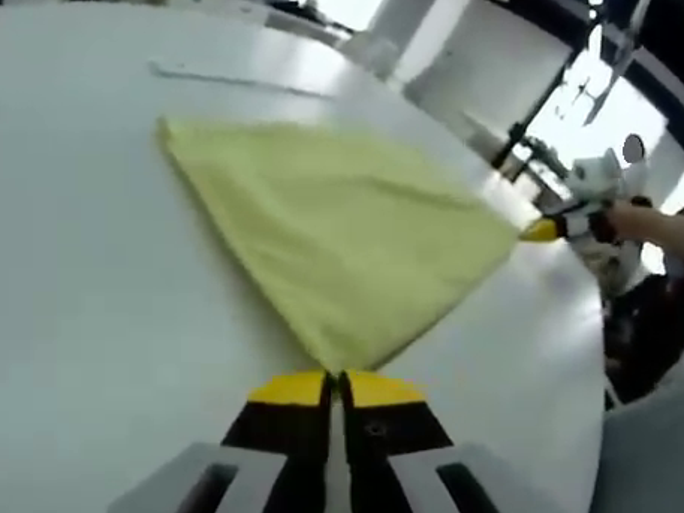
The yellow garment at (343, 237) is at a depth of 19.5 cm.
In terms of distance to the camera, between point (466, 62) and point (289, 266) the larger belongs to point (466, 62).
Point (145, 120) lies at roughly 19.3 cm from the camera.
